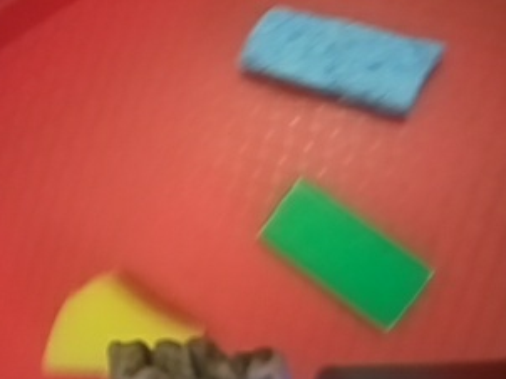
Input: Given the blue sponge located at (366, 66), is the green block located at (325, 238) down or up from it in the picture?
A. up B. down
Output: B.
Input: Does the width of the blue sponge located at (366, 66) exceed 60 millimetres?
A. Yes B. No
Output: B.
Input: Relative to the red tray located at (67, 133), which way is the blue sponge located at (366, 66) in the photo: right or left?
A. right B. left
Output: A.
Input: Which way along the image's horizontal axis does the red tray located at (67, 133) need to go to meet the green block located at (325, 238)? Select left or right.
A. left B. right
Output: B.
